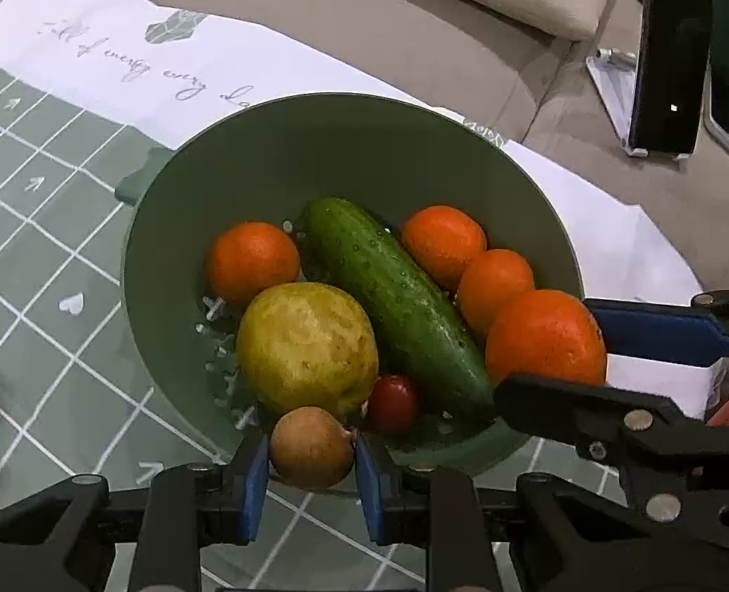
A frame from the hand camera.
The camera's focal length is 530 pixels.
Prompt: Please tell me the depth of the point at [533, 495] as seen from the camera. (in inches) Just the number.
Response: 3.5

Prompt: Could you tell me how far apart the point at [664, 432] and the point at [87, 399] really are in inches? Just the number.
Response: 9.9

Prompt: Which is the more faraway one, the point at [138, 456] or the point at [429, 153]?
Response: point at [429, 153]

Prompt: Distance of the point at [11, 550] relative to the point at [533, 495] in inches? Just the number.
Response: 3.5

